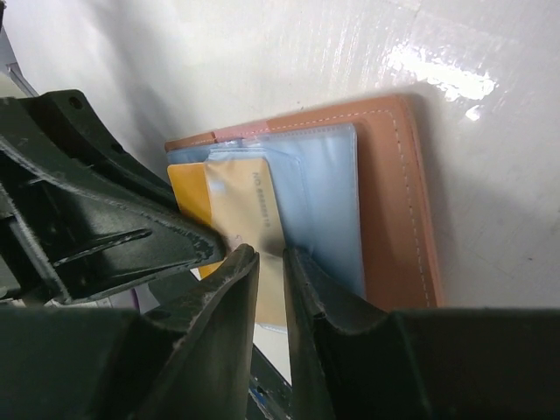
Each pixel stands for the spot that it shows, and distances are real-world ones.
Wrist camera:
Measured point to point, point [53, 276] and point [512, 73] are 19 centimeters apart.
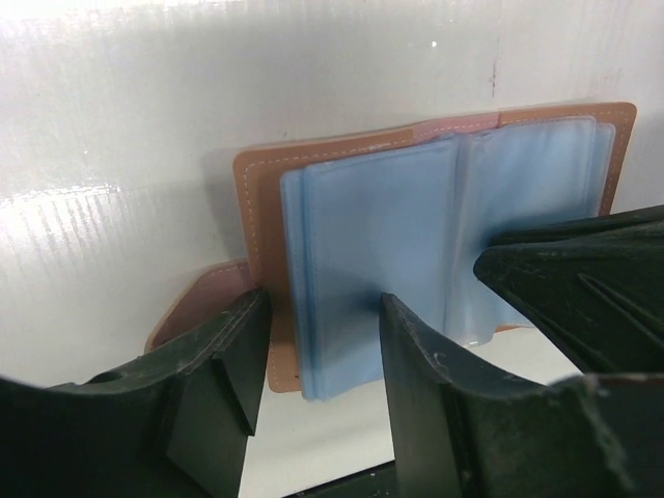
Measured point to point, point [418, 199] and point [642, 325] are 8 centimeters apart.
